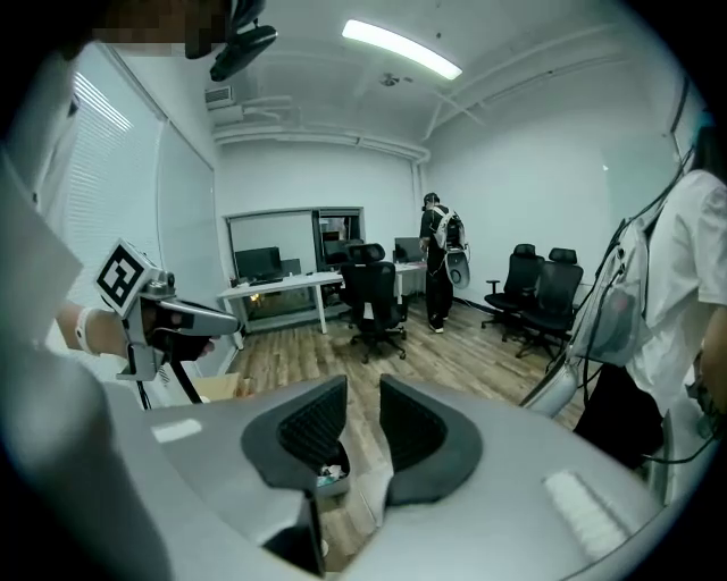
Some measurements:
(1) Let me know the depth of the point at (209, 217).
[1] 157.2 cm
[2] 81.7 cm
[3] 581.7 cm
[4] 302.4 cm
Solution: 1
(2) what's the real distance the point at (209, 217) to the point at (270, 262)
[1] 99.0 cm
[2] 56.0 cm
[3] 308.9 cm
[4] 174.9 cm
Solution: 1
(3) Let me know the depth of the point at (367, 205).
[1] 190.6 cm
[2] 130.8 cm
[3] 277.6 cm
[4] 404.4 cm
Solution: 3
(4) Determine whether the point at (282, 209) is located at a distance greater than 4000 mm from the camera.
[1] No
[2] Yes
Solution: 1
